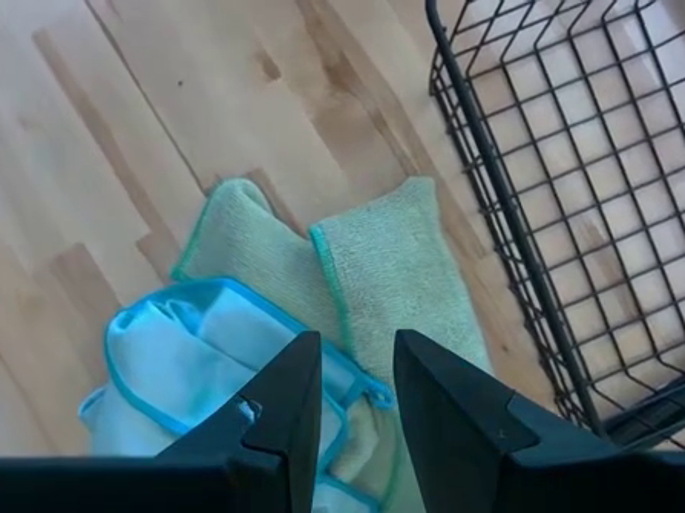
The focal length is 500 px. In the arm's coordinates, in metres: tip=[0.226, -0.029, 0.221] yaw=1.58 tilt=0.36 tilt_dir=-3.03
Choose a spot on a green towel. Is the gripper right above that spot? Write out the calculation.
Green towel: pixel (367, 282)
Going straight down, the gripper lands at: (353, 305)
Gap right in the image ~ 0.007 m
Gap up in the image ~ 0.013 m
Image right, in the arm's axes = (cos(yaw), sin(yaw)) = (cos(1.58), sin(1.58)) = (-0.009, 1.000)
Image up, in the arm's axes = (-sin(yaw), cos(yaw)) = (-1.000, -0.009)
Move = gap right * image right + gap up * image up = 0.007 * (-0.009, 1.000) + 0.013 * (-1.000, -0.009) = (-0.013, 0.007) m
Target = tip + move = (0.226, -0.029) + (-0.013, 0.007) = (0.213, -0.022) m
Distance to move = sqrt((-0.013)**2 + 0.007**2) = 0.015 m
Lined up (within 0.02 m)? 0.015 < 0.02, so yes
